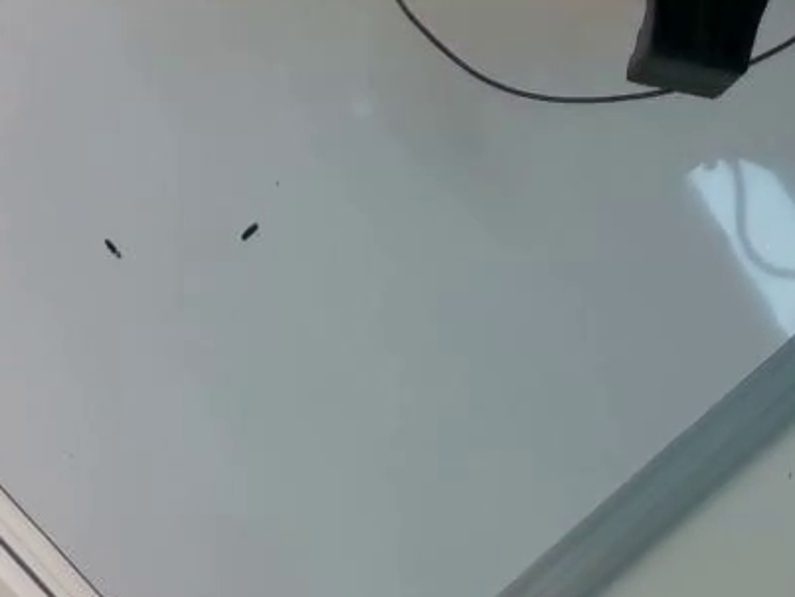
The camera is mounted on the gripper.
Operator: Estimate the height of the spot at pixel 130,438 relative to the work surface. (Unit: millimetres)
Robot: 0mm
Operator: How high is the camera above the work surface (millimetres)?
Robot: 351mm
